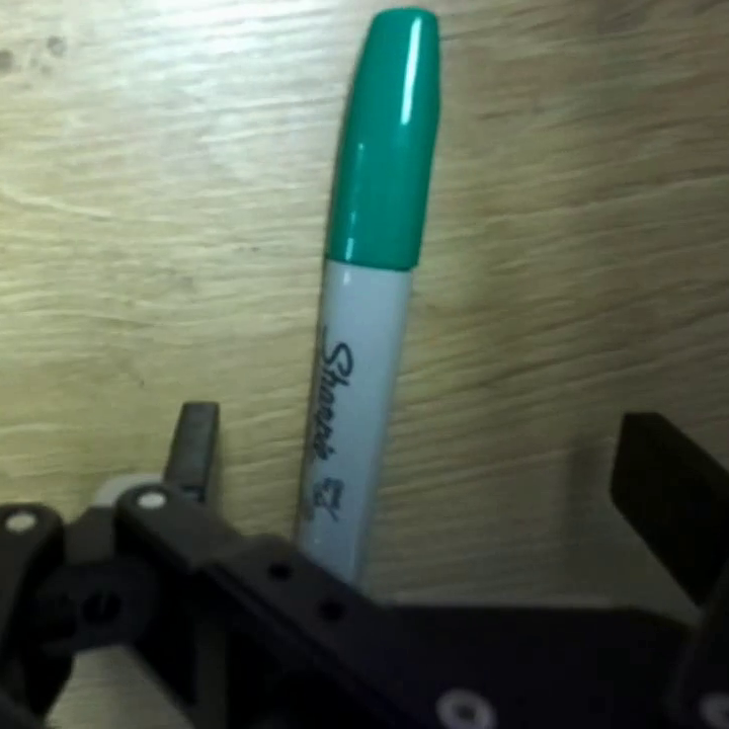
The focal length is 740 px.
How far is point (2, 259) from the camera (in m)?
0.174
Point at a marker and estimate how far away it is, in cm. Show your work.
Location: (394, 104)
Edges: (323, 287), (408, 299)
Span in pixels = √((408 - 323)² + (299 - 287)²) = 86 px
Real span ≈ 1.9 cm
Distance from the camera = focal length · real span / span in pixels = 740 · 1.9 / 86 = 16.3 cm
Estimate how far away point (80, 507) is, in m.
0.190
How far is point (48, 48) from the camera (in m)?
0.164
